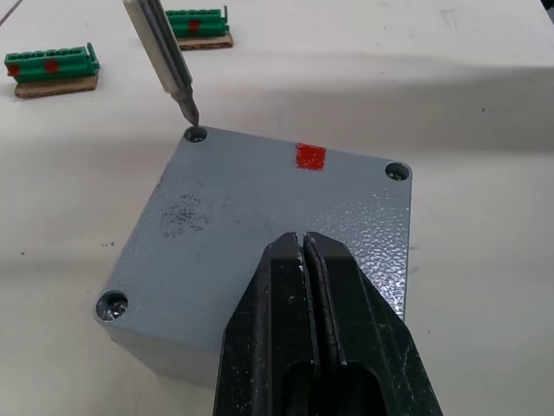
**Which one is farther, camera-wise: the flat square grey plastic lid seen at 244,235 or the point at 180,21?**
The point at 180,21

**Please compute the straight-line distance between the little red square seen at 310,155 and the flat square grey plastic lid seen at 244,235. [millimetres] Roughly is fine.**
36 millimetres

**What is the true 3D distance from the point at 541,80 to the point at 442,59? [millimetres] Roughly is fine.**
62 millimetres

**Tell me the distance from the viewpoint to the point at 541,80. [millimetres] Roughly is fine.**
242 millimetres

**For this image, determine the depth of the little red square seen at 310,155. [millimetres] Roughly is fine.**
122 millimetres

**What's the distance between the point at 313,164 and the point at 364,216? [millimetres] Roughly is fine.**
24 millimetres

**In the actual world, the point at 180,21 is how far from the point at 342,232? [millimetres] Roughly is fine.**
193 millimetres

